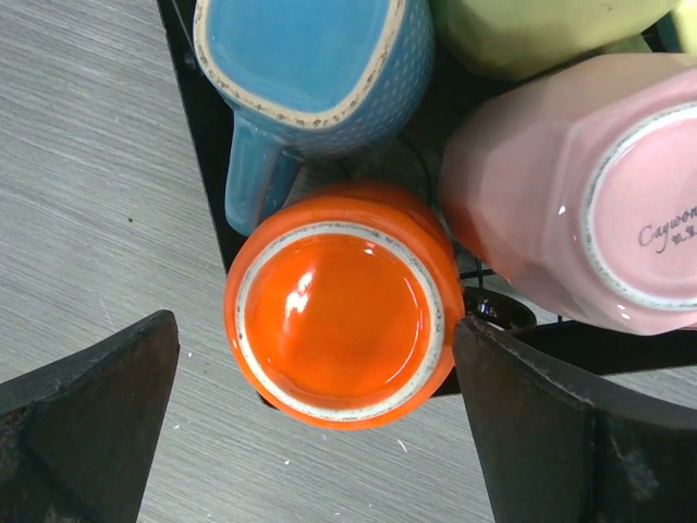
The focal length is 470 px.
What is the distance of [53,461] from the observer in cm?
7.7

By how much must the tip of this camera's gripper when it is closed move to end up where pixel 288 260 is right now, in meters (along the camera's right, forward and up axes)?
(-0.009, 0.004, 0.020)

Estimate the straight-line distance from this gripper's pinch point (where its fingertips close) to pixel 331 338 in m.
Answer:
0.013

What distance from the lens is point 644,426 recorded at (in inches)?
2.52

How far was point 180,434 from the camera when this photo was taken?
31.1 centimetres

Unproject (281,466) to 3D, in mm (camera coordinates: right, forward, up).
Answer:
(-45, 308, -136)

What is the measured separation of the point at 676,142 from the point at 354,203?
0.272 feet

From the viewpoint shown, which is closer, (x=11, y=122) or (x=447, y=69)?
(x=447, y=69)

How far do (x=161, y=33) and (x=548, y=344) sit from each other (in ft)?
0.816

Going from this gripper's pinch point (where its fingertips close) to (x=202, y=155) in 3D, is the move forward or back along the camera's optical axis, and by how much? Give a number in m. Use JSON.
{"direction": "forward", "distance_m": 0.034}

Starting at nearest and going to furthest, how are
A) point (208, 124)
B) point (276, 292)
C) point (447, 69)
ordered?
point (276, 292) < point (208, 124) < point (447, 69)

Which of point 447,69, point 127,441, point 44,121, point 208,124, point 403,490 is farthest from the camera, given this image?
point 403,490

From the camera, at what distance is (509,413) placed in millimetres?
107

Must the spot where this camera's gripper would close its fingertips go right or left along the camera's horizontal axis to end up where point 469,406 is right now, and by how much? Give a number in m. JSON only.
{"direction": "right", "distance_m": 0.045}

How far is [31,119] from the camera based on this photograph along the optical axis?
264 millimetres

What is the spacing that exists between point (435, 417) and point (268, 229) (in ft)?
0.610

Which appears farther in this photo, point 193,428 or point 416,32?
point 193,428

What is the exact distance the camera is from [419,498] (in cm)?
30.2

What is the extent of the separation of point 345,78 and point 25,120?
0.241 meters

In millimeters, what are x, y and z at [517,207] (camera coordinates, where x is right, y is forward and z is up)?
(44, 125, 14)

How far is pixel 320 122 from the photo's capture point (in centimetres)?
12.2

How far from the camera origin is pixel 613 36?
0.129 metres

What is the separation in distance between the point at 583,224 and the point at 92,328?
29.3cm

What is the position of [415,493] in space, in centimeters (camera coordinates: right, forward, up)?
(4.3, 30.1, -14.8)

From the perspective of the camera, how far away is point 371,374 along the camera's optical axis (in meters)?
0.158

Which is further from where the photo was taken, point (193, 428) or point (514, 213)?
point (193, 428)

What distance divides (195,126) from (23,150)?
162 millimetres
